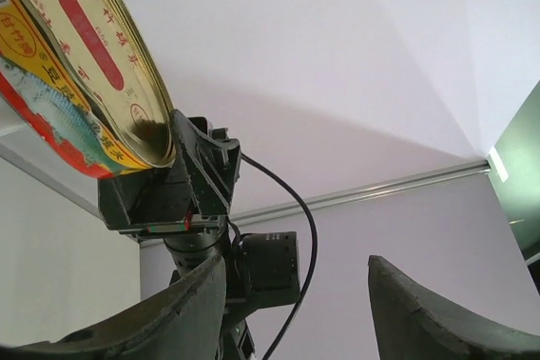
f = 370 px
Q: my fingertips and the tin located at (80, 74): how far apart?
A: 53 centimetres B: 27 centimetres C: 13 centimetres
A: C
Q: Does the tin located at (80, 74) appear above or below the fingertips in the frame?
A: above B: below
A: A
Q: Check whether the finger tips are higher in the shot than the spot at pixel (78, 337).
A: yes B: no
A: A
